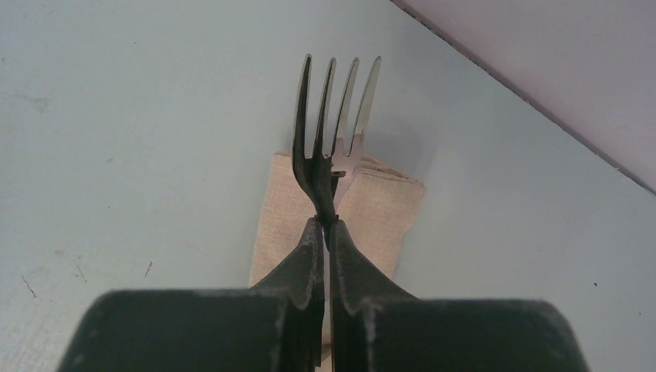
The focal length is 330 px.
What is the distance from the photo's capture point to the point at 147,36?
7.94 inches

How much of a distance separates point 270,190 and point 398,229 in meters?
0.09

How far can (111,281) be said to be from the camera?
0.21 metres

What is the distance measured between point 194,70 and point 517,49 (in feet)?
0.71

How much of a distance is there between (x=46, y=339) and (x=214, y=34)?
0.706 feet

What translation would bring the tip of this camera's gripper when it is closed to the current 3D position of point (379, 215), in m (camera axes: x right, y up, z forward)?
(0.035, -0.003, 0.082)

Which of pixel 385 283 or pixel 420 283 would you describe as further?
pixel 420 283

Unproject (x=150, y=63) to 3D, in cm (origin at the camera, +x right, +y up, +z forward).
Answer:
(-11.1, 7.5, 20.3)

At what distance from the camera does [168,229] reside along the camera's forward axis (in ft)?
0.69

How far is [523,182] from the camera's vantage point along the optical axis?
10.22 inches

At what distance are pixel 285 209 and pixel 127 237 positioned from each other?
100 mm

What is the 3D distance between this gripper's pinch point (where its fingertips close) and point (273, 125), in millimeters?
97

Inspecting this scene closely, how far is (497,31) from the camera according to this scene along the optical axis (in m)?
0.23

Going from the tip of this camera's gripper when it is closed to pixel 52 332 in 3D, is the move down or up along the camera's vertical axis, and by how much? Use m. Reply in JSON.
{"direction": "down", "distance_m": 0.073}

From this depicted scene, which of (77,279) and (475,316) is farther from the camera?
(77,279)

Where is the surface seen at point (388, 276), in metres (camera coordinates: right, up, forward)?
(0.041, -0.064, 0.236)

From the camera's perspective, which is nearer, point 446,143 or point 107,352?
point 107,352

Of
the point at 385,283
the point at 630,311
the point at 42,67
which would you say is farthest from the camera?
the point at 630,311

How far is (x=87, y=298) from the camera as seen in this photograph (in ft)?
0.68

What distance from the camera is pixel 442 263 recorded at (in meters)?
0.25

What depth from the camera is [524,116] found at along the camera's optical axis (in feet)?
0.84

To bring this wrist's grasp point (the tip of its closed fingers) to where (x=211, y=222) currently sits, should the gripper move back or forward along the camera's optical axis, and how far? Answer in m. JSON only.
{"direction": "forward", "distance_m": 0.067}

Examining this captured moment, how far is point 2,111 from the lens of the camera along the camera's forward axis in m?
0.19

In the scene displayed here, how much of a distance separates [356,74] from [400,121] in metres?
0.05

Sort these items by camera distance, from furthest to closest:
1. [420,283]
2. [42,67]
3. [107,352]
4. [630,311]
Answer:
[630,311] > [420,283] > [42,67] > [107,352]

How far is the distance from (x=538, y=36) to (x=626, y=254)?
0.21m

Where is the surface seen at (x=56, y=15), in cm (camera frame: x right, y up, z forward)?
(-15.9, 9.9, 19.2)
